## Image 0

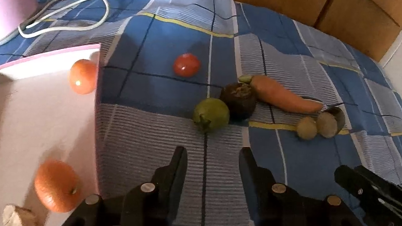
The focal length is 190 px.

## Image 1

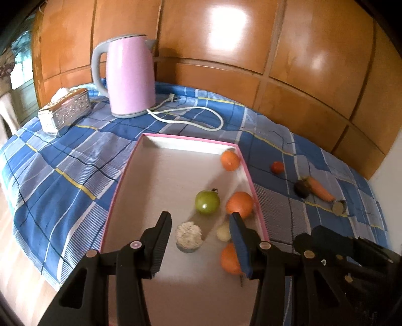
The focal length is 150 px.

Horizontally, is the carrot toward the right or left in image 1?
right
